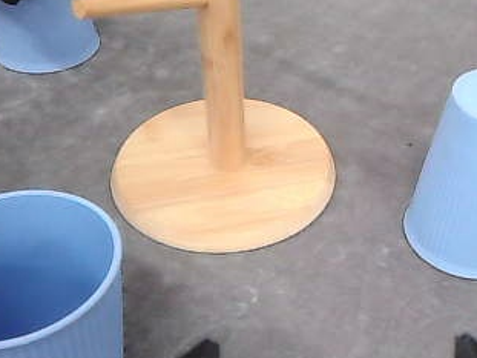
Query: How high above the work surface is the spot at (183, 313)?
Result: It's 0.000 m up.
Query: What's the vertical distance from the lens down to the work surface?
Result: It's 0.325 m up.
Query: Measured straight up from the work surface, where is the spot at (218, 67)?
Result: It's 0.100 m up.
